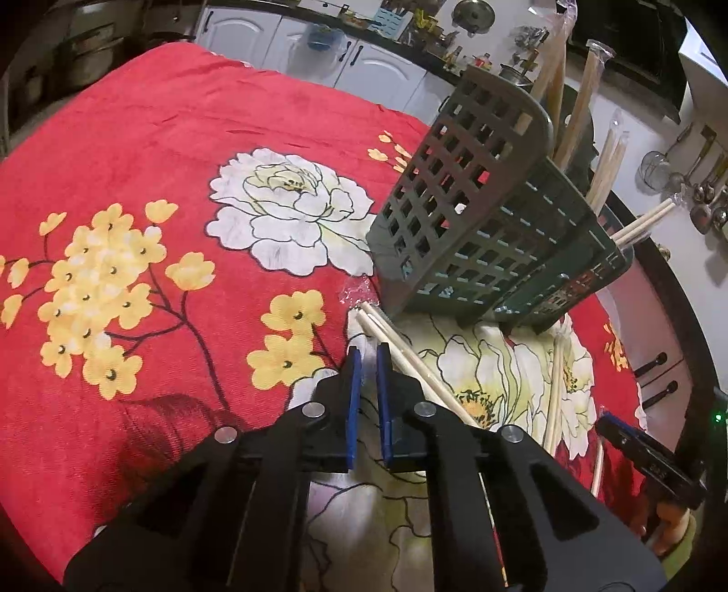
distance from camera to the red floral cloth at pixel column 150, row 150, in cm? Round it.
about 13 cm
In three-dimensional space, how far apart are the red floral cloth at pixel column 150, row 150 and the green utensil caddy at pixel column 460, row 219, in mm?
about 188 mm
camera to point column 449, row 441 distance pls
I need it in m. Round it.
about 0.06 m
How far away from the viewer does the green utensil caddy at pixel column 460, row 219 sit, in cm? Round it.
about 10 cm
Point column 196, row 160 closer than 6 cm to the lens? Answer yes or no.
no
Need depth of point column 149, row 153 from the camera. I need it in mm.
about 124 mm
